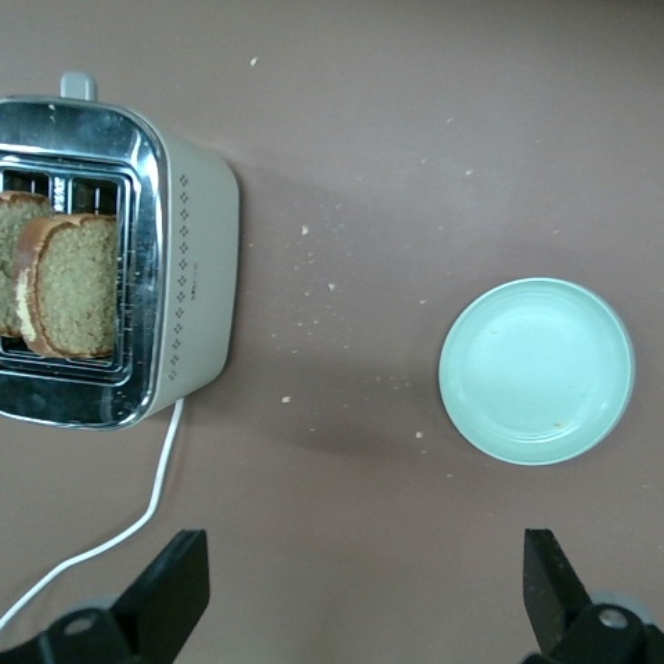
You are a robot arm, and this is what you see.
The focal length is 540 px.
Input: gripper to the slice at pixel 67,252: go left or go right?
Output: Left
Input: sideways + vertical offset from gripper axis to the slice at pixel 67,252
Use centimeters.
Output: 22.5 cm left, 10.3 cm up
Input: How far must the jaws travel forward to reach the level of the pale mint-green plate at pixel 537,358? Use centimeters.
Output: 40.7 cm
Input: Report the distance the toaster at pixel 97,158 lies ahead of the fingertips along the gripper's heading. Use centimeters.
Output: 23.7 cm
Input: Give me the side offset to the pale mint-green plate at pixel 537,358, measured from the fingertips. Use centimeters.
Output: 15.4 cm right
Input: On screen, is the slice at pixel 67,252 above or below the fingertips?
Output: Above
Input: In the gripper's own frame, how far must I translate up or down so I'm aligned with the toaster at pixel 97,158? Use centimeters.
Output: 17.2 cm up
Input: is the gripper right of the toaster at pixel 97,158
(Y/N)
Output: Y
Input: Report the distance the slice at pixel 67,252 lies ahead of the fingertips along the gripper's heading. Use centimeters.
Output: 21.8 cm
